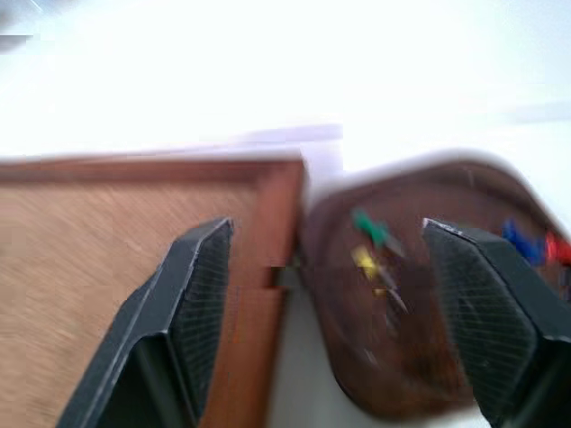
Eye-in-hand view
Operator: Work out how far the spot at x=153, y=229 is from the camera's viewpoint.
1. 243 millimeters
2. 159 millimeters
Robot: 2.
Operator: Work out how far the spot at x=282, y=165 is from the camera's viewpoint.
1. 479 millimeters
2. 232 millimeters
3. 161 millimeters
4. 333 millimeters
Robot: 3.
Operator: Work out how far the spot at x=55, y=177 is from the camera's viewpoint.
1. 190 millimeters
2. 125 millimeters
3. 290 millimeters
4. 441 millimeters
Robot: 1.
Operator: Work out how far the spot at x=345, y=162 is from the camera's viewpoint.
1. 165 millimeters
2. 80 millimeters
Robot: 1.
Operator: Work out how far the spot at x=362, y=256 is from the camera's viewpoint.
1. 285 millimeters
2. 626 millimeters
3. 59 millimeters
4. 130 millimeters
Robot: 4.
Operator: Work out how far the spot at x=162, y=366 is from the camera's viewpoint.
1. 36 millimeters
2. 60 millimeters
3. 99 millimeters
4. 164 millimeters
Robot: 2.
